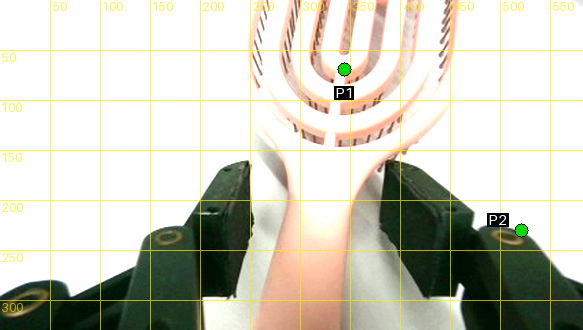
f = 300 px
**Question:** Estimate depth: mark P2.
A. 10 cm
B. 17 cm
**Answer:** A.

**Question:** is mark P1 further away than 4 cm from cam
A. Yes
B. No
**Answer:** A.

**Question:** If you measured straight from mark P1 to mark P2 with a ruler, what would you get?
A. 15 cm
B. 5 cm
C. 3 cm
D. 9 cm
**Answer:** D.

